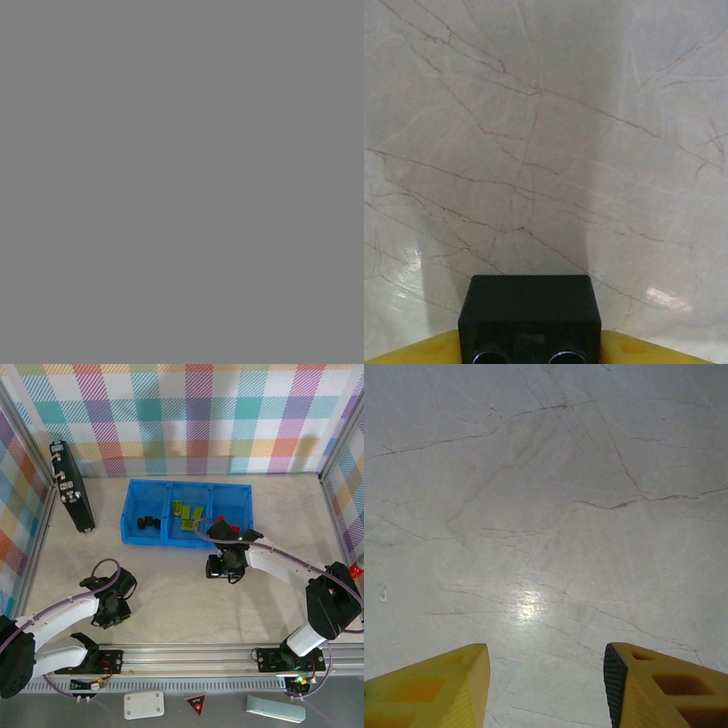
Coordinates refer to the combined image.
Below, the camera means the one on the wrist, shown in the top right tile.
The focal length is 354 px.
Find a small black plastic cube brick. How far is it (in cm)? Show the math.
Pixel: (530, 309)
Edge pixels: (461, 352), (600, 352)
Size in pixels = 600 − 461 = 139 px
Physical size ≈ 3.1 cm
Distance = focal length × physical size / size in pixels = 354 × 3.1 / 139 = 7.9 cm
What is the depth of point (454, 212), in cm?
8.7
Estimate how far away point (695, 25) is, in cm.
7.1
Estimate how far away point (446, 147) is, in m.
0.082
